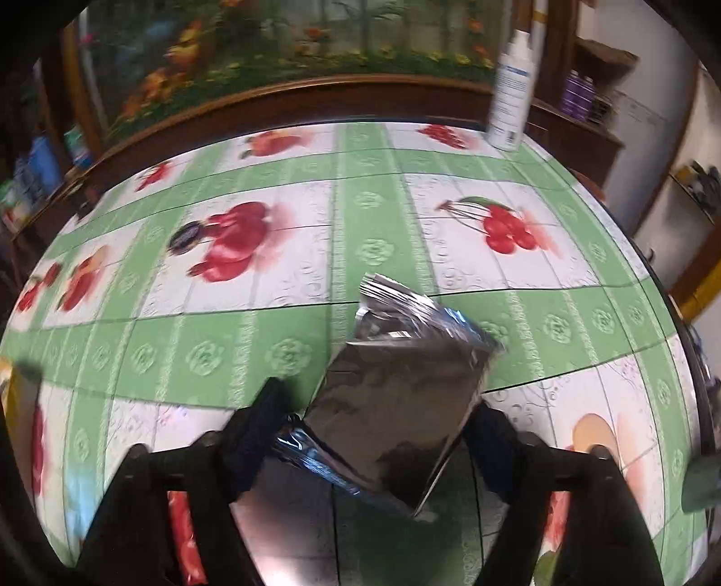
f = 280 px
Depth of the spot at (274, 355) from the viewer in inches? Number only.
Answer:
5.1
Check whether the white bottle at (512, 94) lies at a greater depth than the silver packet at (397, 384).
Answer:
Yes
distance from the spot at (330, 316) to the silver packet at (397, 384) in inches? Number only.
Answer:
2.5
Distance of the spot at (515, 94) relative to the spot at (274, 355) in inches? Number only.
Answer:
14.2
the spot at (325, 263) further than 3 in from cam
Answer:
Yes
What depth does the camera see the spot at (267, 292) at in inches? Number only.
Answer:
6.1
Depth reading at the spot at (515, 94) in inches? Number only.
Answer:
9.0
